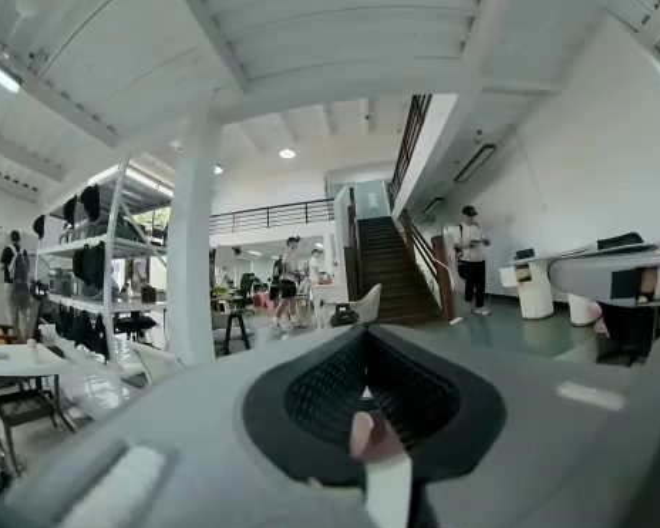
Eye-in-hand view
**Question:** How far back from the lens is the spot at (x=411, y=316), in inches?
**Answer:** about 128.6 in

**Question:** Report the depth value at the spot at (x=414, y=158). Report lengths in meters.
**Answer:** about 3.133 m

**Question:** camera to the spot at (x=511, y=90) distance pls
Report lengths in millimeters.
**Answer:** about 1303 mm

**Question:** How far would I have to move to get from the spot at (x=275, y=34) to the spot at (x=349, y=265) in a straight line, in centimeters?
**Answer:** about 280.5 cm

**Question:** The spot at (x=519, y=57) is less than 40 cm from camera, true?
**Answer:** nope

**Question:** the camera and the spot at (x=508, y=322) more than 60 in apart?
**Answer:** yep

